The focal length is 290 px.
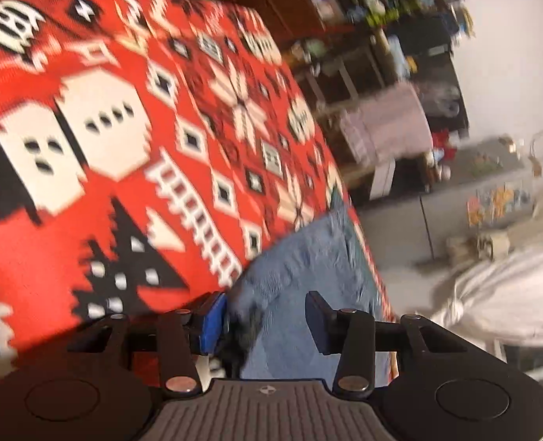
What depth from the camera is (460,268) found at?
1.571 m

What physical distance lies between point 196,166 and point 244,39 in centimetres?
23.9

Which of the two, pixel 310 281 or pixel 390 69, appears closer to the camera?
pixel 310 281

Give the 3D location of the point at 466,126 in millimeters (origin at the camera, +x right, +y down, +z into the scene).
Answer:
(1398, -686, 1680)

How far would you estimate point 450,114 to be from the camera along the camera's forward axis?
5.063ft

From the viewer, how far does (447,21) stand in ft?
3.649

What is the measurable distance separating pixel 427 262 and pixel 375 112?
1.272 m

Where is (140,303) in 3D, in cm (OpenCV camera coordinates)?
(-6.1, 3.9, 12.3)

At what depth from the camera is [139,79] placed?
15.3 centimetres

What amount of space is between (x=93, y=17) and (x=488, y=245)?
75.25 inches

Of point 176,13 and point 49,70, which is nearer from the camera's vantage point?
point 49,70

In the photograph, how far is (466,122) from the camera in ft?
5.413

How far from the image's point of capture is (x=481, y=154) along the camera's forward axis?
1.610m

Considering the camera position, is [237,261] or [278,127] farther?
[278,127]

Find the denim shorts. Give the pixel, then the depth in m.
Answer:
(308, 271), 0.277 m

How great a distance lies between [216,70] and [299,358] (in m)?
0.259

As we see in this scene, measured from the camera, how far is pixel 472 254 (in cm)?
151.2

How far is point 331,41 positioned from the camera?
4.716 ft
